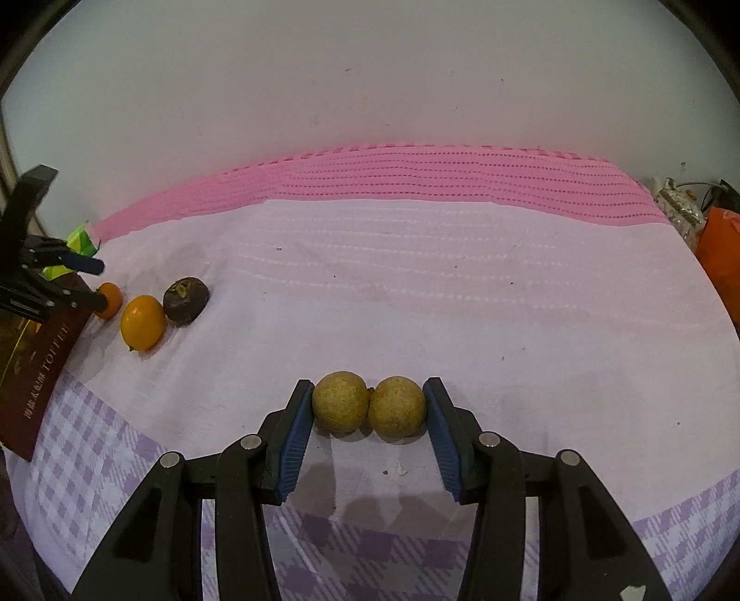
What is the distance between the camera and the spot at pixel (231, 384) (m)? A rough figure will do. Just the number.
0.16
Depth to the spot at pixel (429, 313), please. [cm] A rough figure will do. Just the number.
17
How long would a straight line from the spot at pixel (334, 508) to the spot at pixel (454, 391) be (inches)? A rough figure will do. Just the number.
3
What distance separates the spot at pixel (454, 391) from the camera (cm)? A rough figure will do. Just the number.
14
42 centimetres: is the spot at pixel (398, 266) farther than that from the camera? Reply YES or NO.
NO
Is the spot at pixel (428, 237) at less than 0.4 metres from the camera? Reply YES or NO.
YES
